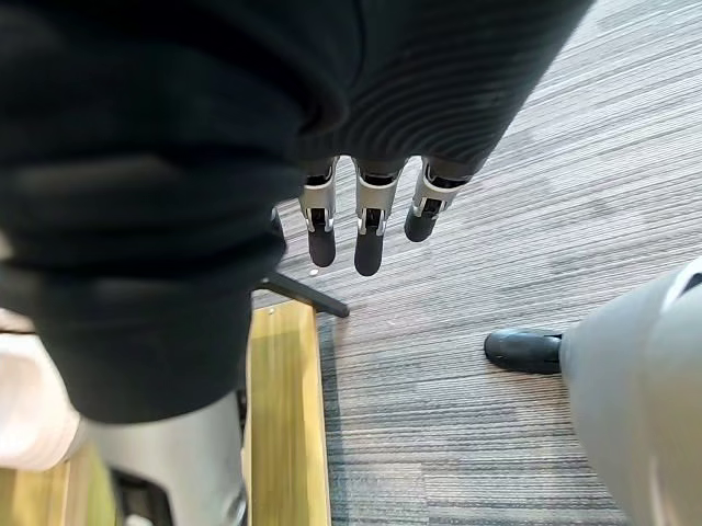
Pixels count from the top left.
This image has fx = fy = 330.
What's the camera depth reading for pixel (661, 183)? A rough figure will do. approximately 49 cm
which of pixel (347, 277) and pixel (200, 100) does the camera see from farther away pixel (347, 277)
How far is pixel (403, 358) from me, looking through this camera? A rough figure will do. approximately 60 cm
Need depth of pixel (657, 170) from the camera. A rough figure will do. approximately 50 cm
Where along the depth axis is pixel (470, 354), counting from the camera? A rough figure will do. approximately 55 cm
Estimate how far pixel (657, 170) lies from pixel (661, 183) in the physical scene. A rough figure will do. approximately 2 cm
